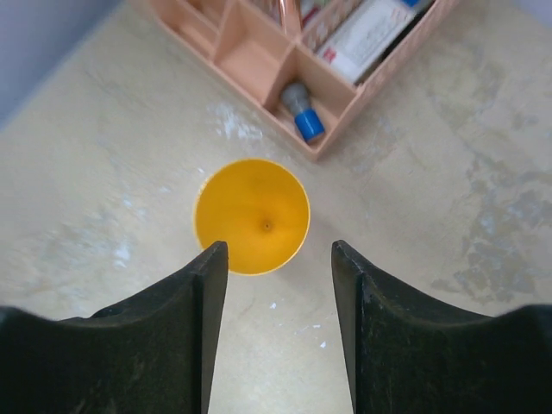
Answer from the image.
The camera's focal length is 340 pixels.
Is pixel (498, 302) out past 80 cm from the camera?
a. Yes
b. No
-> b.
